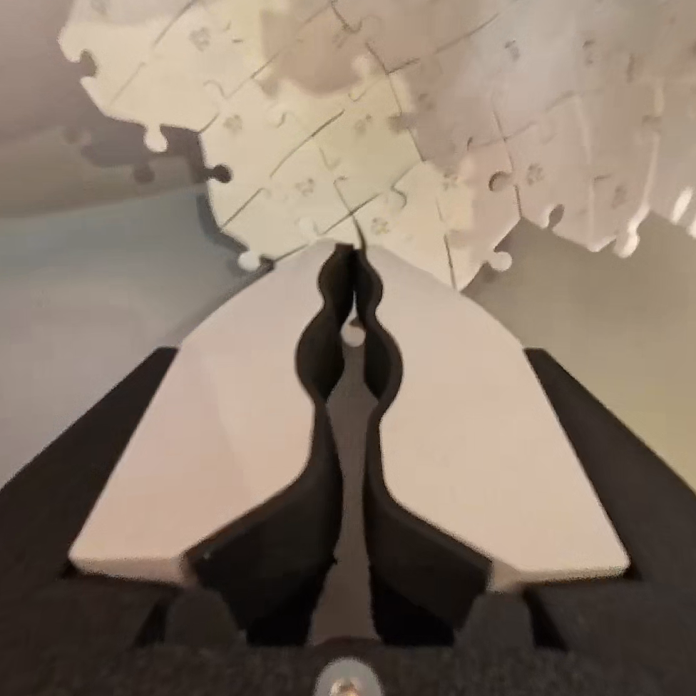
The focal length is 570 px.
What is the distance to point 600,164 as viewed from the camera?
128 mm

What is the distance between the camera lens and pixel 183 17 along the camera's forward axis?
0.134 metres

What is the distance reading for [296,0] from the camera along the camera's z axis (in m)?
0.142

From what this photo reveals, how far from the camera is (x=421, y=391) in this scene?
87 millimetres

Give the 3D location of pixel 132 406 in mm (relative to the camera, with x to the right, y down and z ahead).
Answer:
(-31, 8, 84)

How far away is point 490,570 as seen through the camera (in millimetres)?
66

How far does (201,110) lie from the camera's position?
0.144m

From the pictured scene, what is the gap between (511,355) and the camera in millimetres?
94

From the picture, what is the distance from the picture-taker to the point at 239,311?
0.336 feet

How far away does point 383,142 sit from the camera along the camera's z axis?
0.159 metres

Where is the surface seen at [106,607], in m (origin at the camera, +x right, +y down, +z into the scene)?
(-0.025, 0.026, 0.062)

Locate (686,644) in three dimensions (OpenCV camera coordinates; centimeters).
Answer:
(3.4, 2.9, 5.9)
